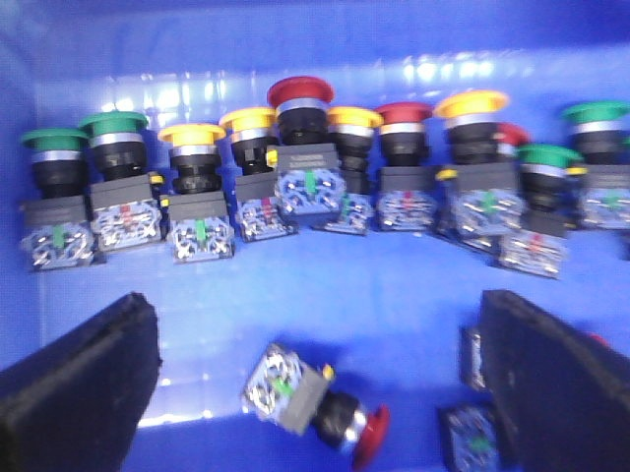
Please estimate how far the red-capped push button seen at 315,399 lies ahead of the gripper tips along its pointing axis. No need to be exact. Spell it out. One hundred twelve millimetres.
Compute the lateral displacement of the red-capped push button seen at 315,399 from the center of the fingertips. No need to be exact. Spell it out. Two millimetres right.
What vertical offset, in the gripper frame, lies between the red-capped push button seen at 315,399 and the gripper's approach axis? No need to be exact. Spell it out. One hundred eleven millimetres down.
